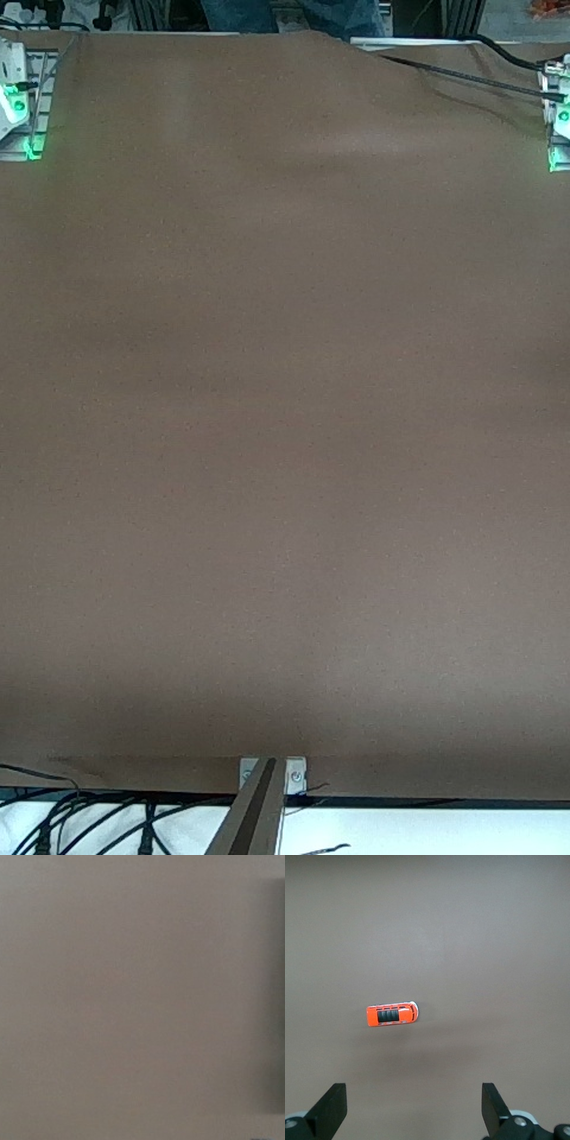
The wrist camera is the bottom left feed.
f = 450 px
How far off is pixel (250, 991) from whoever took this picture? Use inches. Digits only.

24.1

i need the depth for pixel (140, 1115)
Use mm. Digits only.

654

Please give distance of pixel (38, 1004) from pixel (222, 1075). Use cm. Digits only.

27.9

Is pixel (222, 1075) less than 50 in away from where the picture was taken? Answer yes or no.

yes

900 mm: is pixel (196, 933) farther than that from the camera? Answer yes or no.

no

